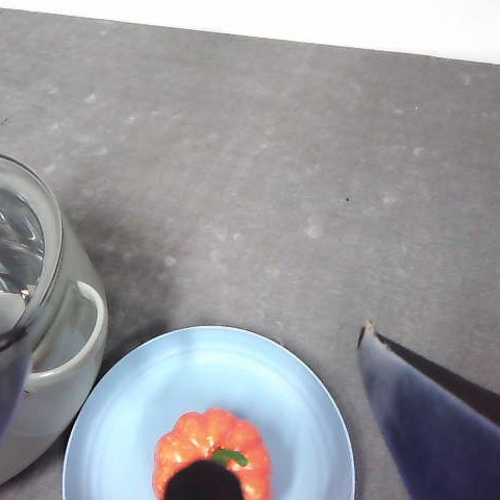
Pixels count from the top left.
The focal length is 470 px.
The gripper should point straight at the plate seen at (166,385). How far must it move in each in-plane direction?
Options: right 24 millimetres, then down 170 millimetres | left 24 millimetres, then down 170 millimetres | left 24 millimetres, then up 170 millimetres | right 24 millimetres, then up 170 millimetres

left 24 millimetres, then down 170 millimetres

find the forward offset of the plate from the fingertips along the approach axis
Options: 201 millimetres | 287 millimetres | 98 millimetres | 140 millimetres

201 millimetres

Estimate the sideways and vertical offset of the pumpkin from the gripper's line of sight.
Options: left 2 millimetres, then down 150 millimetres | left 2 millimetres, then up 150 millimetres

left 2 millimetres, then down 150 millimetres

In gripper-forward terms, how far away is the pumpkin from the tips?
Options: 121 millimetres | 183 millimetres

121 millimetres

